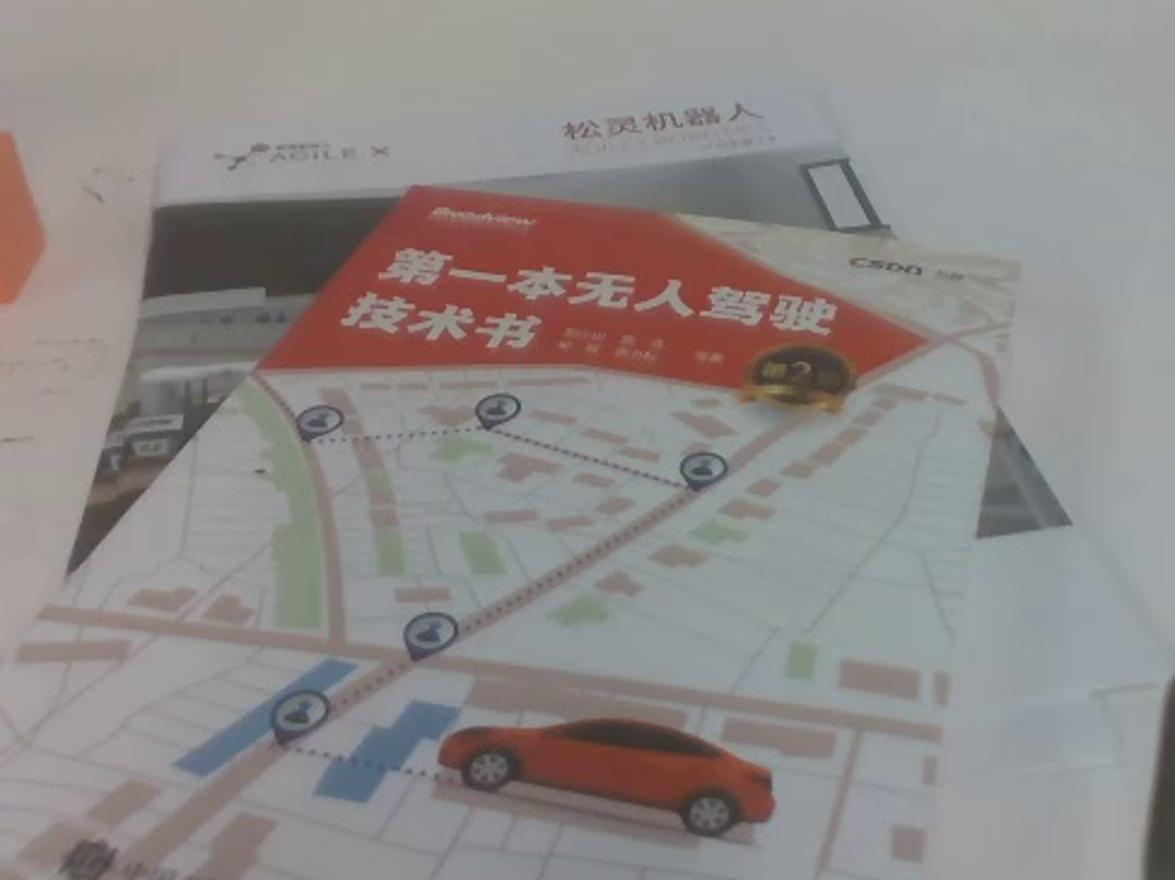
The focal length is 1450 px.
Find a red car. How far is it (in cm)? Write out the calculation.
Pixel: (642, 763)
Edges: (451, 733), (772, 799)
Apparent size = sqrt((772 - 451)^2 + (799 - 733)^2) = 328 px
Actual size: about 5.9 cm
Depth = focal length * actual size / apparent size = 1450 * 5.9 / 328 = 26.1 cm
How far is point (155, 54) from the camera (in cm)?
53.9
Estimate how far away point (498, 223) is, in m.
0.407
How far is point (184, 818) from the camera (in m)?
0.251
